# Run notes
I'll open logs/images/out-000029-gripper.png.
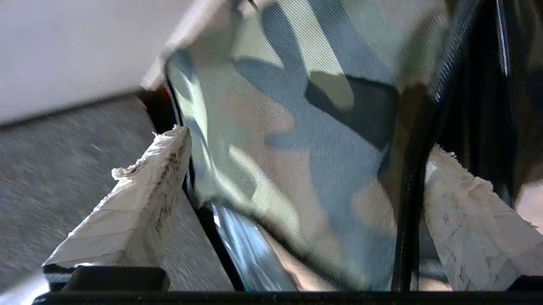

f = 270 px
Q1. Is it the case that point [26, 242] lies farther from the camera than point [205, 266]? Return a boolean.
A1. false

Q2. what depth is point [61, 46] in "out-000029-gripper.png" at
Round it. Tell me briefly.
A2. Roughly 37 centimetres.

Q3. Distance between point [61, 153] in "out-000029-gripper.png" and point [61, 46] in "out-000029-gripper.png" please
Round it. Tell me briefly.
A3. 26 centimetres or so.

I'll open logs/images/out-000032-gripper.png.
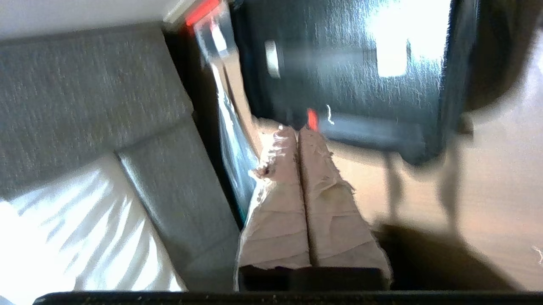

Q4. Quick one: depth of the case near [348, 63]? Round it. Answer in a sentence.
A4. It's roughly 28 centimetres from the lens.

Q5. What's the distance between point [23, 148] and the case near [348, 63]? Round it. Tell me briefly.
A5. Around 61 centimetres.

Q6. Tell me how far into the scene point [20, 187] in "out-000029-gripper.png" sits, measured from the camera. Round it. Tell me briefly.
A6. Roughly 49 centimetres from the viewpoint.

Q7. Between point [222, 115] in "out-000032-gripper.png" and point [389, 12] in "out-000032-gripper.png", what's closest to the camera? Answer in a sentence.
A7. Point [389, 12] in "out-000032-gripper.png" is closer to the camera.

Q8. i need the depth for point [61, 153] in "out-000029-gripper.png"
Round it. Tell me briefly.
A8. Looks like 54 centimetres.

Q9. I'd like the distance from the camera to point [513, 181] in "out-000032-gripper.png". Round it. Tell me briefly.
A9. Somewhere near 36 centimetres.

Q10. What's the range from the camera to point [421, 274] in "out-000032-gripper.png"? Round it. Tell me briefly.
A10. 53 centimetres, roughly.

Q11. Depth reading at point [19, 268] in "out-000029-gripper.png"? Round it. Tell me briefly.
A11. Looks like 48 centimetres.

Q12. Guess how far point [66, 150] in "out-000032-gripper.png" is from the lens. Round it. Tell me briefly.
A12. 56 centimetres or so.

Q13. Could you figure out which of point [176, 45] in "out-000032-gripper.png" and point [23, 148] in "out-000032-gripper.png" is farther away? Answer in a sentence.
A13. Point [176, 45] in "out-000032-gripper.png" is further.

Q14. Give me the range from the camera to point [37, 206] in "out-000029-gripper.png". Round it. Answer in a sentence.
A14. Its depth is about 51 centimetres.

